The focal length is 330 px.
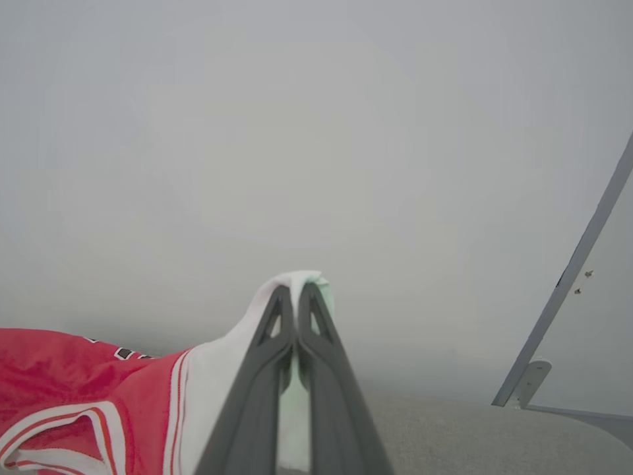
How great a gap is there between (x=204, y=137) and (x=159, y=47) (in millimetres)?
118

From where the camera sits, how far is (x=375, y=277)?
54.5cm

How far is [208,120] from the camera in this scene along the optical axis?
1.407 feet

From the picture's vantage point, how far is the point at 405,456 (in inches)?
16.95

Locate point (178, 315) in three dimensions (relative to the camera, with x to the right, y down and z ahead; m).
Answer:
(-0.280, 0.159, 0.647)

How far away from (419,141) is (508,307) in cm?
31.7

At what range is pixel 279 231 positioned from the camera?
0.513m

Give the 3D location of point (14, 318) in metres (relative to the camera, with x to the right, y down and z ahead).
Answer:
(-0.723, 0.197, 0.717)

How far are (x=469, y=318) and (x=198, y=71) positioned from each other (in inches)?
21.84

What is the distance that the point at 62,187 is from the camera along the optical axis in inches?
19.93

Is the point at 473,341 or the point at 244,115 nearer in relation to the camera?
the point at 244,115

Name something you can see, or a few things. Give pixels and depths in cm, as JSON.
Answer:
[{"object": "thin grey metal strut", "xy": [612, 198], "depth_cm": 44.1}]

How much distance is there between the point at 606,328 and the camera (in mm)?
637

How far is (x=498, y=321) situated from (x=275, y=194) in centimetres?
42.2

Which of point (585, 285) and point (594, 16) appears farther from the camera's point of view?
point (585, 285)

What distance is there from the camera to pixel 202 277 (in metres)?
0.584

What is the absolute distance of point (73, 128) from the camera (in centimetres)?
45.0

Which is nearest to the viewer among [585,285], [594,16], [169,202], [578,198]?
[594,16]
